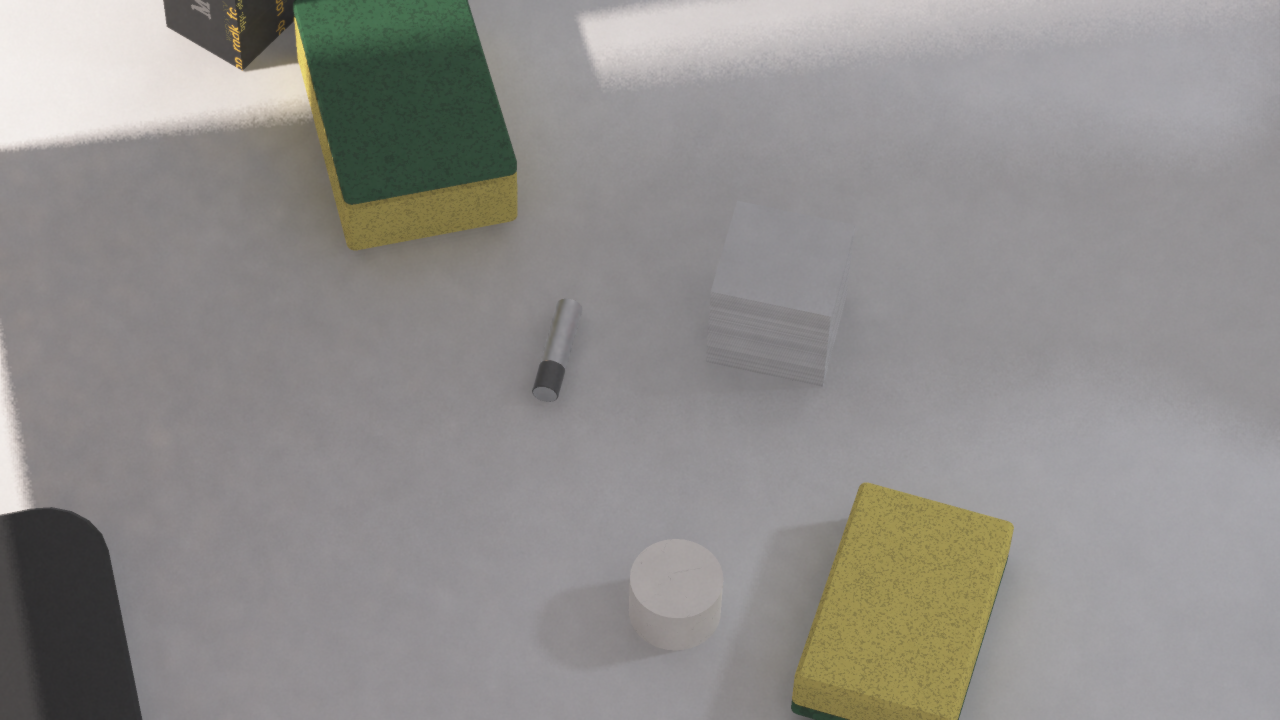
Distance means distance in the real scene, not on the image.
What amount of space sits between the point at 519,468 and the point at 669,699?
11.7cm

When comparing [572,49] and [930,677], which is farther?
[572,49]

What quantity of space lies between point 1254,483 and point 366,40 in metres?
0.398

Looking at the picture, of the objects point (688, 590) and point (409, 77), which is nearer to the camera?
point (688, 590)

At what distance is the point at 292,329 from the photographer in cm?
137.4

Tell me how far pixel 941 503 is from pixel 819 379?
0.084 metres

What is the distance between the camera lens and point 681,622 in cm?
127.6

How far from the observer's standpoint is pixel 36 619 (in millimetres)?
1281

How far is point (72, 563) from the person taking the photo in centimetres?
129.6

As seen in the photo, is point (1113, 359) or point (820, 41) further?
point (820, 41)

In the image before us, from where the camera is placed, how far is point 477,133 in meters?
1.388

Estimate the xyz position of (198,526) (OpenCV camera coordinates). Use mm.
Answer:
(-167, 63, 1319)

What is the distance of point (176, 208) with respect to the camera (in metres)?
1.408

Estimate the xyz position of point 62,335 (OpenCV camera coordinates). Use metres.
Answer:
(-0.227, -0.010, 1.370)

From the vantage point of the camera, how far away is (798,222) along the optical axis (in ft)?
4.438

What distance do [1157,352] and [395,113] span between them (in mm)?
318

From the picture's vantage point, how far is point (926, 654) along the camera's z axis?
1264 mm
